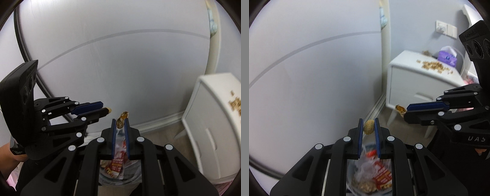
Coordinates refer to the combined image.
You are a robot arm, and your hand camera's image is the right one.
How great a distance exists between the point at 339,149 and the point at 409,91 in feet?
1.390

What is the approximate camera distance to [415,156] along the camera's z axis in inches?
2.24

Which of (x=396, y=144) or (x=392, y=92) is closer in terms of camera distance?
(x=396, y=144)

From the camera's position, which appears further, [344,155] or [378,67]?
[378,67]

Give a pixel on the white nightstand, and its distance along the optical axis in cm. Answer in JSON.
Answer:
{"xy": [407, 84], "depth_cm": 40.0}

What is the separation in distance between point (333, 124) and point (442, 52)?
751 mm

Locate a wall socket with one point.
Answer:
(445, 28)

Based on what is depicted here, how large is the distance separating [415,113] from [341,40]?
32.7 centimetres

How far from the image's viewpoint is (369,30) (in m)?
0.398

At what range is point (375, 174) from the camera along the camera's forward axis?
264 mm

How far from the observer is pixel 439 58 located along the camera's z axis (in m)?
0.422

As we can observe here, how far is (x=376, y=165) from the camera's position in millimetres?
277

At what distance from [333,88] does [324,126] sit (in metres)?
0.159

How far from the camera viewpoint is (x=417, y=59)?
41.3 cm

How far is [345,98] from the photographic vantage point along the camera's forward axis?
41.3 centimetres

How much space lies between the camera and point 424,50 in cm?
52.0

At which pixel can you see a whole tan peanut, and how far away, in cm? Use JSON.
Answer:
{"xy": [369, 127], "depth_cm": 12.4}

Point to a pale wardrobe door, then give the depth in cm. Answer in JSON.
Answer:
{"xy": [309, 75], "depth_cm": 22.1}

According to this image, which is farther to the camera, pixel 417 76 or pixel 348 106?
pixel 348 106

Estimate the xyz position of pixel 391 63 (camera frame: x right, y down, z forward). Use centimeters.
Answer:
(9.8, -15.3, 37.9)

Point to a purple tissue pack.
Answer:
(447, 58)

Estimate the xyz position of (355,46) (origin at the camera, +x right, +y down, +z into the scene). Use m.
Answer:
(-0.058, -0.225, 0.356)
